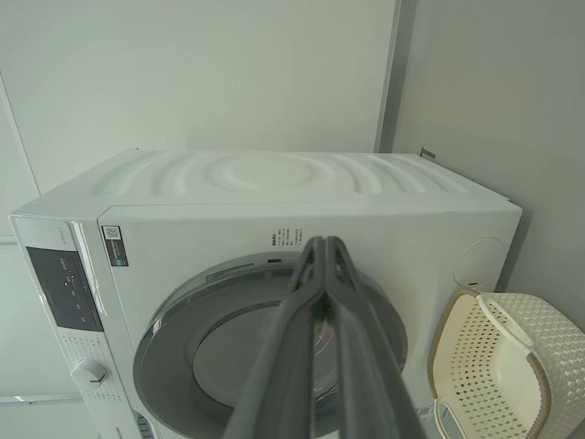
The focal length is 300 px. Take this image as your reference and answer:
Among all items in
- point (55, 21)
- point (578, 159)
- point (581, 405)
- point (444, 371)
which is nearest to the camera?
point (581, 405)

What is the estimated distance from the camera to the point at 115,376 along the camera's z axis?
50.6 centimetres

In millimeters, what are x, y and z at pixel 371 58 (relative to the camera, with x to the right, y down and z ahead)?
(236, -483, 919)

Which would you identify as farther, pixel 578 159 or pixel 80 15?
pixel 80 15

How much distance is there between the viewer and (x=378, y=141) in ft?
3.339

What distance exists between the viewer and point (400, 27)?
2.939 ft

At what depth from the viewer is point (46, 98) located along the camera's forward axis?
870 mm

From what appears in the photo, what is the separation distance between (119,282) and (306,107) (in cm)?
74.1

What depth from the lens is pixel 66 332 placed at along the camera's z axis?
1.523 feet

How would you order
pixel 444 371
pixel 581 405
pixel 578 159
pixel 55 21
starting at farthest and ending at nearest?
pixel 55 21, pixel 444 371, pixel 578 159, pixel 581 405

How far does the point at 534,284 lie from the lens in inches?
19.35

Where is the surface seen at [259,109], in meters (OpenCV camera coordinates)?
(-0.099, -0.332, 0.947)

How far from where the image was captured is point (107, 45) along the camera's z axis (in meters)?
0.840

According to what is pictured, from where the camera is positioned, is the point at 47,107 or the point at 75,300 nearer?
the point at 75,300

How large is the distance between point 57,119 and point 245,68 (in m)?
0.549

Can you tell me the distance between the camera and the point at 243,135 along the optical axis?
97.0cm

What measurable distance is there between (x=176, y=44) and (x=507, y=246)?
93.6 centimetres

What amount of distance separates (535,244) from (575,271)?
8.4 centimetres

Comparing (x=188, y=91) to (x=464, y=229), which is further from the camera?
(x=188, y=91)

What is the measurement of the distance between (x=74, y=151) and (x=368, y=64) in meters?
0.912

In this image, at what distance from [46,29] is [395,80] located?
0.969 m

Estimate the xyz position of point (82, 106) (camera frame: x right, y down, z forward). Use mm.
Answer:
(-587, -316, 889)

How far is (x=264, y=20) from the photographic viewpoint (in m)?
0.866
